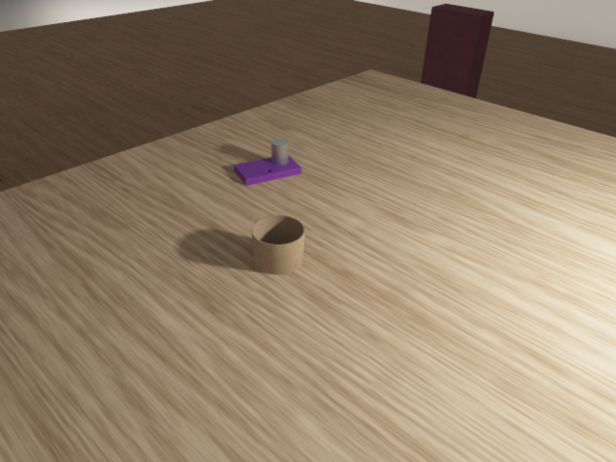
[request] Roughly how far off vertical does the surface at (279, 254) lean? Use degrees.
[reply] 2 deg.
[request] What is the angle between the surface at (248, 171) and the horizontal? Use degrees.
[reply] 0 deg.
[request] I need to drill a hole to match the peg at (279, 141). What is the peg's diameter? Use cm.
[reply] 2.3cm.
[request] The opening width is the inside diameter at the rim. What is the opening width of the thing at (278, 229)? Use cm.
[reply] 5.2cm.
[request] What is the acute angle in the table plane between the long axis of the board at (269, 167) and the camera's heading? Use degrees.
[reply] 62 deg.
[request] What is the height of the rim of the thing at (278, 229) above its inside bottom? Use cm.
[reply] 3.5cm.
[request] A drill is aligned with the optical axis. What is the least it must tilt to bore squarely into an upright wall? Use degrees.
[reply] 34 deg.
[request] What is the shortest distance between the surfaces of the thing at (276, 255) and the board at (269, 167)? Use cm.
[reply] 13.9cm.
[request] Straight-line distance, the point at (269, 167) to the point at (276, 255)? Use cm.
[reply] 22.0cm.
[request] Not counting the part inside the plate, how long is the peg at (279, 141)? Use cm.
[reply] 2.9cm.
